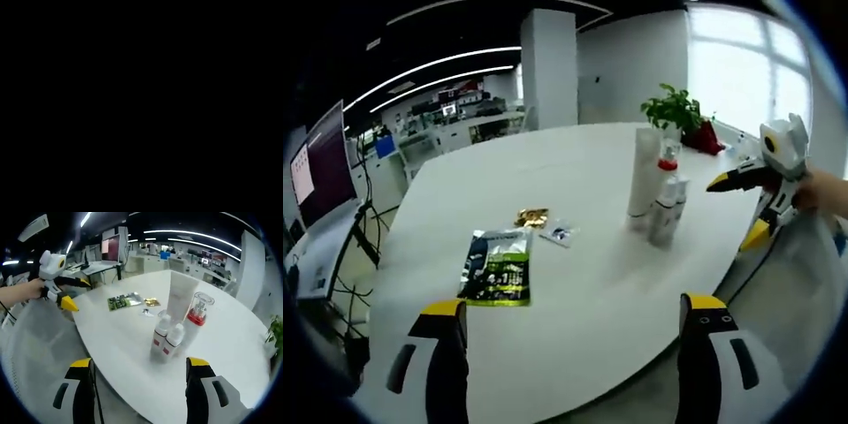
the tube at (x=180, y=295) ↔ the small bottles at (x=161, y=335) distance ... 3.5 in
est. distance the red-collared bottle at (x=196, y=317) to point (x=170, y=254) ... 115.9 in
far object the red-collared bottle at (x=196, y=317) vs the small bottles at (x=161, y=335) ... The small bottles
the tube at (x=180, y=295) vs point (x=107, y=255) farther ... Point (x=107, y=255)
lens-to-point (x=170, y=254) distance ... 87.6 in
